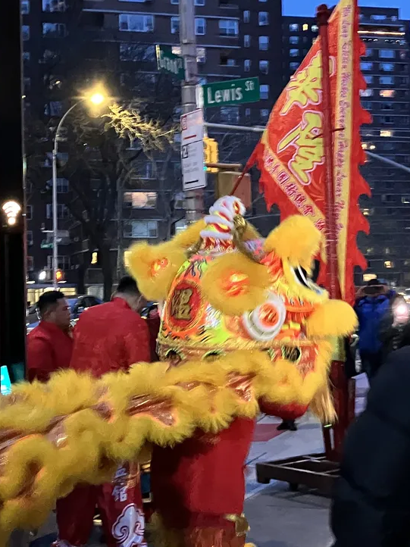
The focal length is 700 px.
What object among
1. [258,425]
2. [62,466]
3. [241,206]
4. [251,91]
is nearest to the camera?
[62,466]

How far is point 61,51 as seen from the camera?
96.6 ft

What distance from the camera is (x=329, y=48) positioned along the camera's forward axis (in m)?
5.46

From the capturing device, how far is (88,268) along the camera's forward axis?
1715 inches

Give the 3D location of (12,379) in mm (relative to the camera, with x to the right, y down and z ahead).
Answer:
(-902, 495, 3263)

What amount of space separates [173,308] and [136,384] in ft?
2.46

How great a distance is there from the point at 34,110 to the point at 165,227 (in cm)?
806

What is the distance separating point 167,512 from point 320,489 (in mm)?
2998

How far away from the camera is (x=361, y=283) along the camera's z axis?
191 feet

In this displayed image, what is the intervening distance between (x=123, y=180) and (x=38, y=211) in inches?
743

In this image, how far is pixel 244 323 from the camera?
3284 mm

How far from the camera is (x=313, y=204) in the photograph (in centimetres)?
545

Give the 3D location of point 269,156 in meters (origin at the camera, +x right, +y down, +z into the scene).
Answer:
(0.51, -0.93, 5.55)

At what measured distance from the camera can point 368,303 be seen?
949cm

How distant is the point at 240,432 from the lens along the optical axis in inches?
124

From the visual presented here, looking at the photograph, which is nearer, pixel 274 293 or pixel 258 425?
pixel 274 293

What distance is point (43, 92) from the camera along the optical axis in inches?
1101

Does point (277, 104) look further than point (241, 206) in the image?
Yes

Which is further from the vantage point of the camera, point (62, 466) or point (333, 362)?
point (333, 362)

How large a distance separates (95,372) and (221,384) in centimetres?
132

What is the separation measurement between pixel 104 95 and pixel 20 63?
18247mm

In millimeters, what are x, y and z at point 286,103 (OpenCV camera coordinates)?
(662, -1375, 5625)

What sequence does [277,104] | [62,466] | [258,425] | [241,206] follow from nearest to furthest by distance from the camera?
[62,466] < [241,206] < [277,104] < [258,425]
